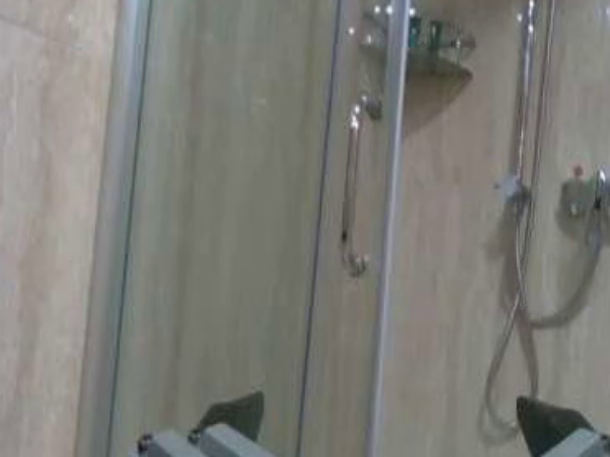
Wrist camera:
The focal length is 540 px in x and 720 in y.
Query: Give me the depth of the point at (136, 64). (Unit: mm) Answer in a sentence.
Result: From the lens, the point at (136, 64) is about 863 mm away.
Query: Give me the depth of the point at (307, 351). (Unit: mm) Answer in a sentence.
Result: The point at (307, 351) appears at a camera distance of 650 mm.
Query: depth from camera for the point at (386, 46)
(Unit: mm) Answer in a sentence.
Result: From the lens, the point at (386, 46) is about 657 mm away.
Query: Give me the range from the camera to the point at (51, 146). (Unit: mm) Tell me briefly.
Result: The camera depth at the point at (51, 146) is 800 mm.
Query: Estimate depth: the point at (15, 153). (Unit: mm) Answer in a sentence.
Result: From the lens, the point at (15, 153) is about 766 mm away.
